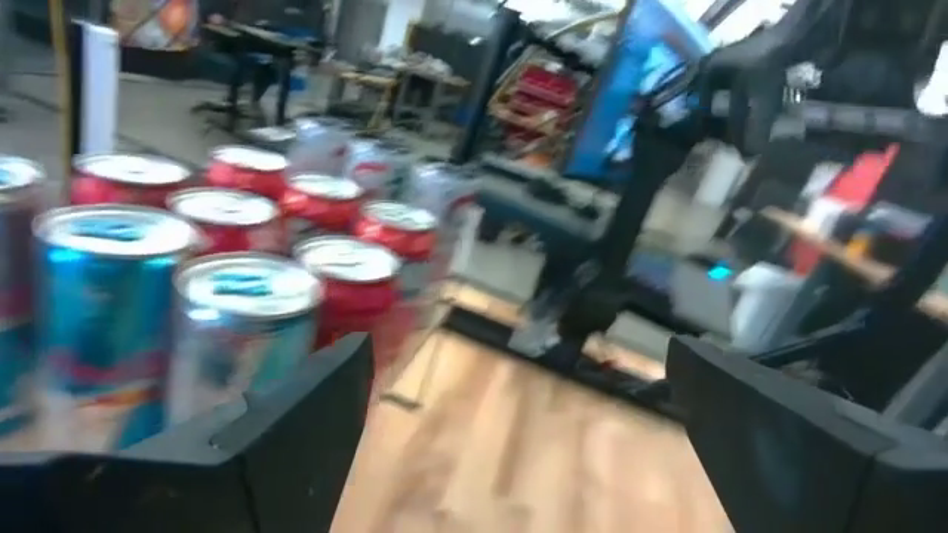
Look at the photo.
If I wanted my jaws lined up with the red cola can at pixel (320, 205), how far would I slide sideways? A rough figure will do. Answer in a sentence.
The left-right offset of the red cola can at pixel (320, 205) with respect to the end effector is 13 cm left.

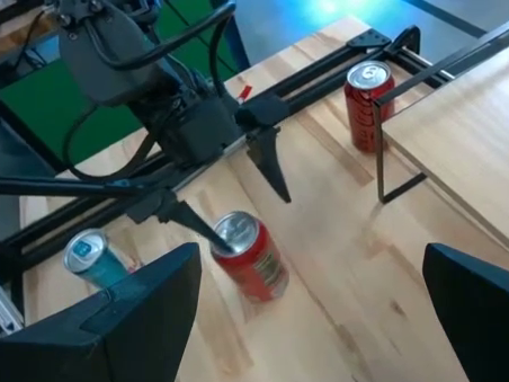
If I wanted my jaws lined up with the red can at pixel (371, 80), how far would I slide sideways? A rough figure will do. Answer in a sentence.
The left-right offset of the red can at pixel (371, 80) with respect to the end effector is 9 cm right.

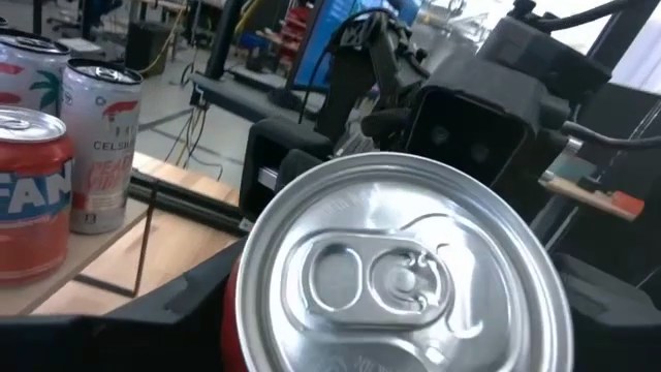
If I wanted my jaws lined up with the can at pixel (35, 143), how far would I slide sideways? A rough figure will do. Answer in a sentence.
The left-right offset of the can at pixel (35, 143) with respect to the end effector is 21 cm left.

